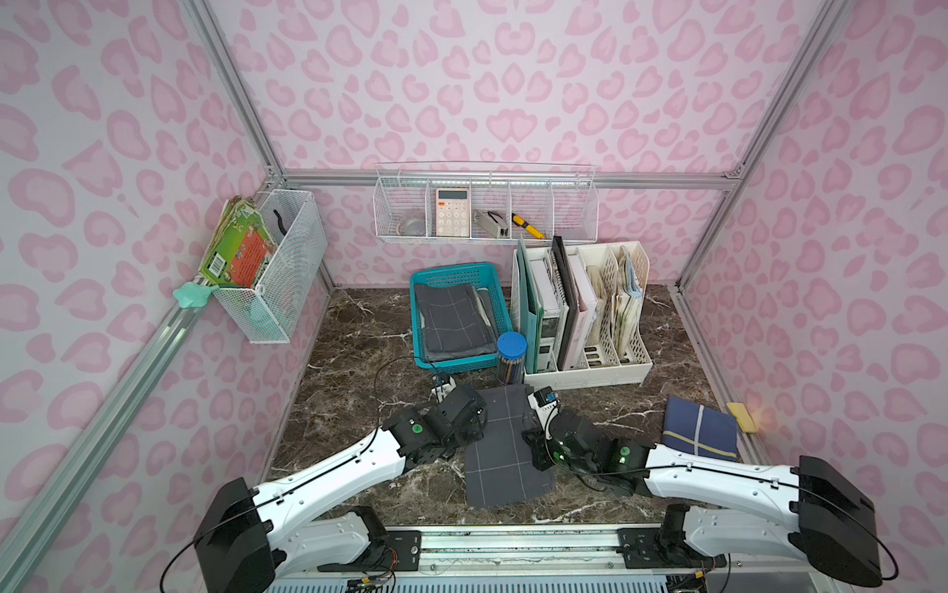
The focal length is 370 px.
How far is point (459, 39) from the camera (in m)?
0.763
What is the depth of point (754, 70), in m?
0.801
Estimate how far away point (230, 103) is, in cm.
80.2
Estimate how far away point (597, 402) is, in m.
0.964
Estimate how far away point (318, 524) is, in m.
0.565
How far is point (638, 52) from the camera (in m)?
0.779
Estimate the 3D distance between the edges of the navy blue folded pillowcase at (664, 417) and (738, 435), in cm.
16.9
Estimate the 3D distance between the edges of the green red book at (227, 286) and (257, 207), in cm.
17.0
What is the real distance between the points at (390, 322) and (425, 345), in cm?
21.0
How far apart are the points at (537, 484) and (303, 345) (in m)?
0.791
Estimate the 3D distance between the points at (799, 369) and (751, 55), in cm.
68.9
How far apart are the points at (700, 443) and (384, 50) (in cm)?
112.9
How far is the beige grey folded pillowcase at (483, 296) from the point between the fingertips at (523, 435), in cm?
48.5
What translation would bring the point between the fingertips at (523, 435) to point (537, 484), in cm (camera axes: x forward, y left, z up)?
2.3, -3.4, -11.6
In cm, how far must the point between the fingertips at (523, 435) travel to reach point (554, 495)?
15.8
